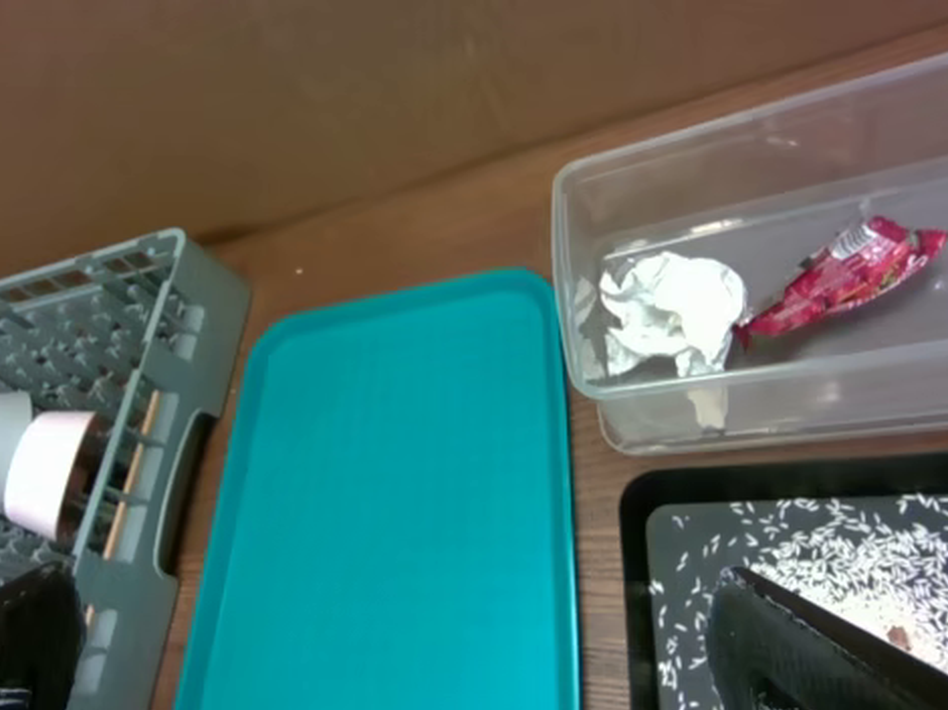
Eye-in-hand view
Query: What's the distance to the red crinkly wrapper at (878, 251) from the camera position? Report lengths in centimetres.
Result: 42.0 centimetres.
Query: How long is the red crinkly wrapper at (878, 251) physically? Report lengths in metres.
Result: 0.119 metres.
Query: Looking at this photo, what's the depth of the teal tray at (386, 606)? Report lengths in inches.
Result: 18.5 inches.
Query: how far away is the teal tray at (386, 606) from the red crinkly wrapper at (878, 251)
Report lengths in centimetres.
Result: 40.7 centimetres.
